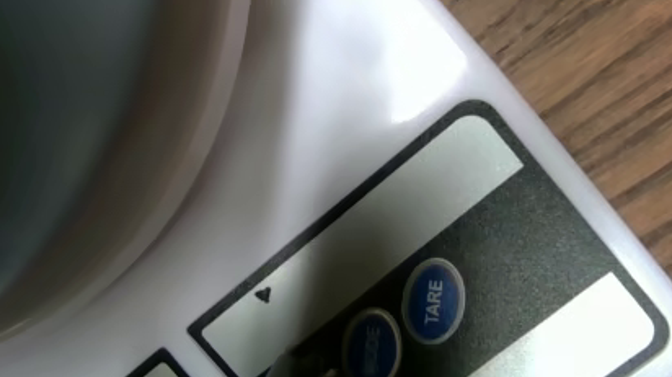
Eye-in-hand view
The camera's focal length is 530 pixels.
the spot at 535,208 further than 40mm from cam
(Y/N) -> Y
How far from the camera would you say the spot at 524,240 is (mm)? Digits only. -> 94
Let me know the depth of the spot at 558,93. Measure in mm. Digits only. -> 111
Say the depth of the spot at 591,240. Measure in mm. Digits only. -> 93
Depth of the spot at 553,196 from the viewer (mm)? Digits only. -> 93
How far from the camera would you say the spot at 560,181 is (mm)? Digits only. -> 93
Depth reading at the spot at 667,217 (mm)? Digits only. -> 108
